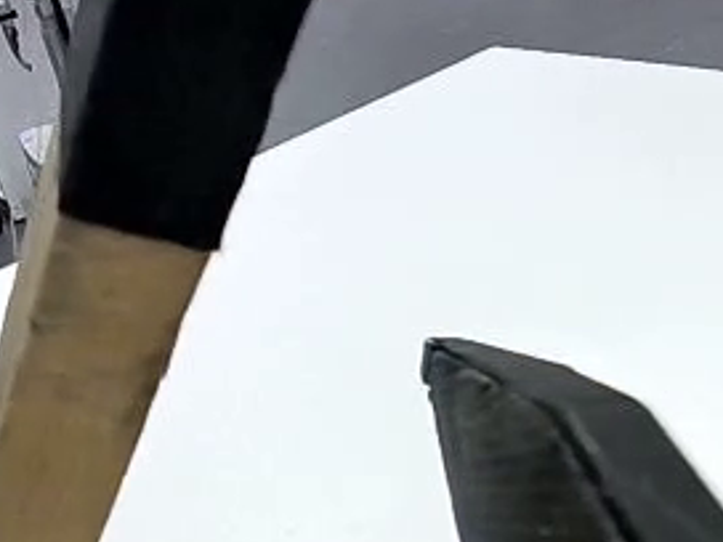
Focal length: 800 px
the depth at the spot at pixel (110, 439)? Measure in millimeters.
76 millimeters.
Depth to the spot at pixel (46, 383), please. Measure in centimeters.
It's about 7.4 centimeters away.
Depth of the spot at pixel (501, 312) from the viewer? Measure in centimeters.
40.5 centimeters, roughly.
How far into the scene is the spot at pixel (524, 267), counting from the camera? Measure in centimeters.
About 43.4 centimeters from the camera.
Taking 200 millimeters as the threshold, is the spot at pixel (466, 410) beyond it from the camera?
Nope.
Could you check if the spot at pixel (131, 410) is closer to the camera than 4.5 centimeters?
Nope.
